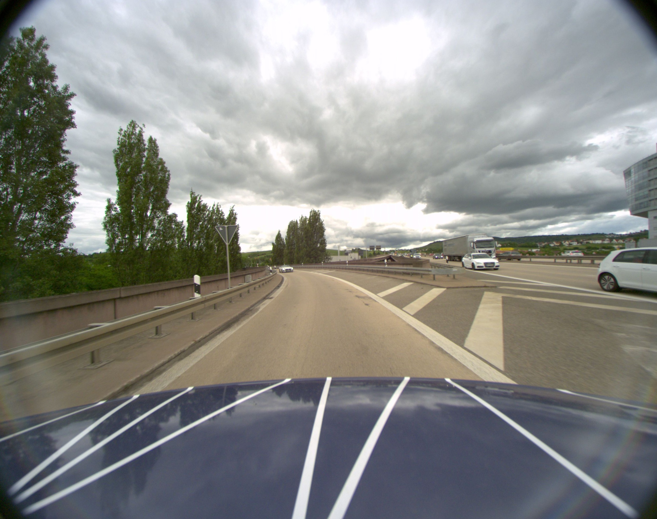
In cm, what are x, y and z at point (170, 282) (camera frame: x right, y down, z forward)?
(-1566, 197, 2267)

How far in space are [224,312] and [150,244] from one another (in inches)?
719

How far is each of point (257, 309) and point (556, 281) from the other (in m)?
15.1

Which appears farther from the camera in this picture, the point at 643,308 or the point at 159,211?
the point at 159,211

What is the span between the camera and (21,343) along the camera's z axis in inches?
134

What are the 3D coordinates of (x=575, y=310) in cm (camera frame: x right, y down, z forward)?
(670, 133, 630)

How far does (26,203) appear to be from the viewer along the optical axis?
10.9 m

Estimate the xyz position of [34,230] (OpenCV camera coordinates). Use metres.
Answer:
(-13.91, -1.47, 10.85)

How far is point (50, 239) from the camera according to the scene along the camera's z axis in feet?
38.7

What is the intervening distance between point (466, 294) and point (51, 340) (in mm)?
11767

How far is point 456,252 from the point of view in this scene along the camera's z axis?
37.7 metres

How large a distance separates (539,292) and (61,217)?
22.3 meters

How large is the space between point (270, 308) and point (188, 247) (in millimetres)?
31866

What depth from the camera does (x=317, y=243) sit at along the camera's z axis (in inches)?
2647

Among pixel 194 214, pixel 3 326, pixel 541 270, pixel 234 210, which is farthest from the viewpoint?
pixel 234 210

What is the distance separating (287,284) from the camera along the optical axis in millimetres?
17718

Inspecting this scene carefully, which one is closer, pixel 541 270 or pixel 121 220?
pixel 541 270

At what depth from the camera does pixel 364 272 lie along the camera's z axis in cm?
2591

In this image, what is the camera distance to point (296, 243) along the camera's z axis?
76161 millimetres

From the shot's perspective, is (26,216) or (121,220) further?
(121,220)

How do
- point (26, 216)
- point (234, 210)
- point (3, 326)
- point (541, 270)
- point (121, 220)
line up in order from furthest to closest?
point (234, 210), point (121, 220), point (541, 270), point (26, 216), point (3, 326)

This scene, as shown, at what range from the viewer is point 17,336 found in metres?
3.37

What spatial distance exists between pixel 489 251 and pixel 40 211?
4009 cm
